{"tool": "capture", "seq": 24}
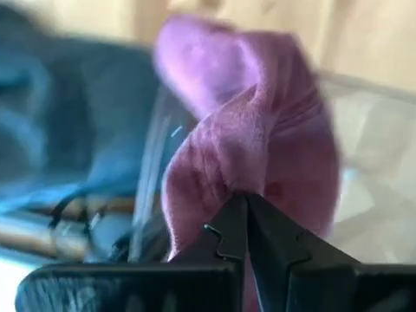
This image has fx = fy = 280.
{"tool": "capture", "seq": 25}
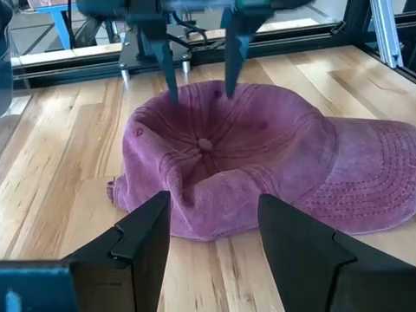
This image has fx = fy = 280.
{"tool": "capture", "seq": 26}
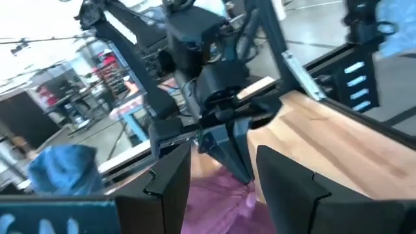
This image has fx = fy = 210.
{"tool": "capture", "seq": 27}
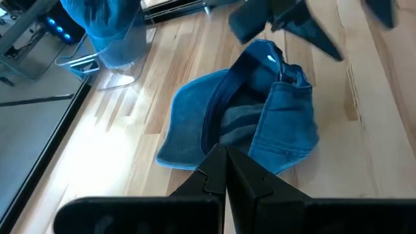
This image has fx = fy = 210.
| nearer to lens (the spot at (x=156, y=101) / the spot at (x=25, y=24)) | The spot at (x=156, y=101). |
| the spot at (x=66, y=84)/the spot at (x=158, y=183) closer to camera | The spot at (x=158, y=183). |
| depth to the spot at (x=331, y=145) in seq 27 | 28 cm. |
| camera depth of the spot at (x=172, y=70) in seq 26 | 30 cm. |
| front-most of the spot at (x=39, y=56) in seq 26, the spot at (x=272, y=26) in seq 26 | The spot at (x=272, y=26) in seq 26. |
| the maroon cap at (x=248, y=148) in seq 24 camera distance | 11 cm. |
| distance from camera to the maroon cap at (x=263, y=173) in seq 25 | 21 cm. |
